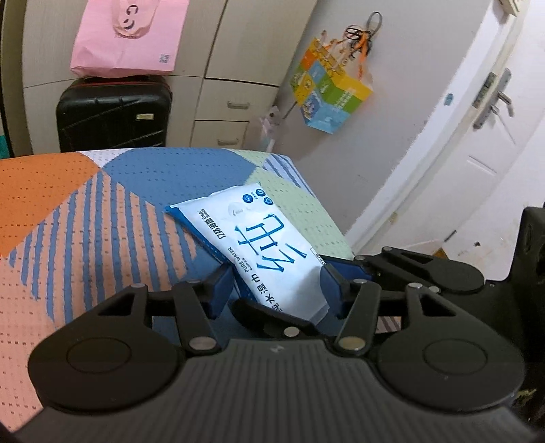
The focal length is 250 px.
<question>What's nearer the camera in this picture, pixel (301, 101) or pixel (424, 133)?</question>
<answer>Pixel (424, 133).</answer>
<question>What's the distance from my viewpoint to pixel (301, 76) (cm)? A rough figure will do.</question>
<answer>Roughly 76 cm.</answer>
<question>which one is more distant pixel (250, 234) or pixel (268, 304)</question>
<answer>Pixel (250, 234).</answer>
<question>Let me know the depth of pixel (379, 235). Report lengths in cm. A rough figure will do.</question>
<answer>Roughly 84 cm.</answer>
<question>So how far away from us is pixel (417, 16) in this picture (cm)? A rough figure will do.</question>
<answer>Roughly 46 cm.</answer>
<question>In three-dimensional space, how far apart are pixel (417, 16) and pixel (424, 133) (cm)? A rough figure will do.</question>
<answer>Roughly 35 cm.</answer>
